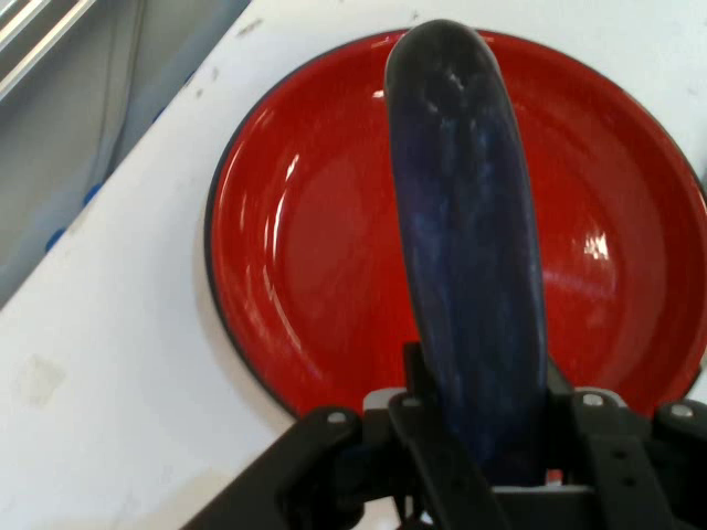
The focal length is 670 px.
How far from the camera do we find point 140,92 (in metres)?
0.73

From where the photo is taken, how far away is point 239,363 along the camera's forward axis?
1.042 feet

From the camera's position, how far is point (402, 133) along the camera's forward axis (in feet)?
0.49

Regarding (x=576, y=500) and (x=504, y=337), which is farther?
(x=504, y=337)

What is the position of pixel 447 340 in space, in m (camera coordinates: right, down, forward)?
(0.020, 0.017, 0.146)

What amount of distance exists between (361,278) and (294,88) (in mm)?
101

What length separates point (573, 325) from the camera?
329mm

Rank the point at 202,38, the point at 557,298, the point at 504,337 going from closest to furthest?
the point at 504,337 < the point at 557,298 < the point at 202,38

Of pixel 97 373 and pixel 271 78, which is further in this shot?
pixel 271 78

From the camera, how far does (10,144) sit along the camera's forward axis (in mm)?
611

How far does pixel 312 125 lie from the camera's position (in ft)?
1.15

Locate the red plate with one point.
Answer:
(298, 253)

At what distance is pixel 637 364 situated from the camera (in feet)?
1.02

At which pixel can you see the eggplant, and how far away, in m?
(471, 242), 0.142 m

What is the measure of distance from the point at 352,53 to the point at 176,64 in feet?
1.53

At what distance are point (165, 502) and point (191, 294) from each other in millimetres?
97

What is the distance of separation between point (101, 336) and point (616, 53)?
0.34 metres

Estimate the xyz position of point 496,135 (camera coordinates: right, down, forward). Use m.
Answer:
(0.030, -0.028, 0.143)

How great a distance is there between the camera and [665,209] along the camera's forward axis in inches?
13.05
